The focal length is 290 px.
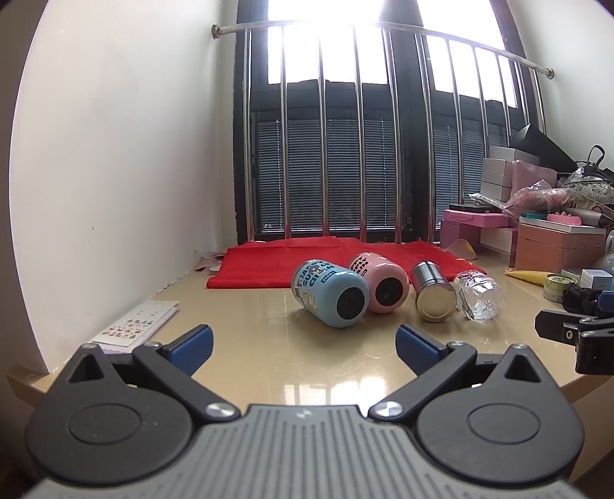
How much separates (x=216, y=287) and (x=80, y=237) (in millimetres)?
326

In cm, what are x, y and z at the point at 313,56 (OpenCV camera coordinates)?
(3.2, -76.2, 90.4)

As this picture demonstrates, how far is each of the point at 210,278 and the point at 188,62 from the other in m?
0.651

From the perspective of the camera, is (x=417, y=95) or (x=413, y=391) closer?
(x=413, y=391)

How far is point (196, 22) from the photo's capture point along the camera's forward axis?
0.660 metres

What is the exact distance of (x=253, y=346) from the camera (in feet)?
1.186

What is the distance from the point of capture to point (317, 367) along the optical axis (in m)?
0.310

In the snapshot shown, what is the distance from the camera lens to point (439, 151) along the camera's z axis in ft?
3.326

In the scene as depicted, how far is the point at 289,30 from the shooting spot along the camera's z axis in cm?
86.8

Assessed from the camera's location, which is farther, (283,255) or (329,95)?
(329,95)

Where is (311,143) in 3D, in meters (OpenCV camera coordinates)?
(0.024, -0.407, 0.982)

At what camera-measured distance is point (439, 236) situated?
99.5 cm

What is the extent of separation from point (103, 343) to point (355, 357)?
35.6 cm

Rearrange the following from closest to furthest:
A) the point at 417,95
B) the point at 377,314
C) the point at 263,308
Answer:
the point at 377,314, the point at 263,308, the point at 417,95

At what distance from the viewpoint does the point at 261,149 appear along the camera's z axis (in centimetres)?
102.0

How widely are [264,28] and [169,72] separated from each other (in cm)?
52.4

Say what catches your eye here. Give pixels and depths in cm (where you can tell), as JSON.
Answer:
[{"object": "steel cup", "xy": [432, 296], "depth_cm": 38.7}, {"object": "beige table", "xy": [307, 361], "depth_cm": 32.4}, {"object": "pink cup", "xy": [378, 282], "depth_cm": 42.4}, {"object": "sticker sheet", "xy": [138, 326], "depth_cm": 39.4}, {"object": "blue cup", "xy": [330, 294], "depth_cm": 37.7}, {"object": "clear cup", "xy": [478, 294]}]

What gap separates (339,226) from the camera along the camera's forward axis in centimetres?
105.2
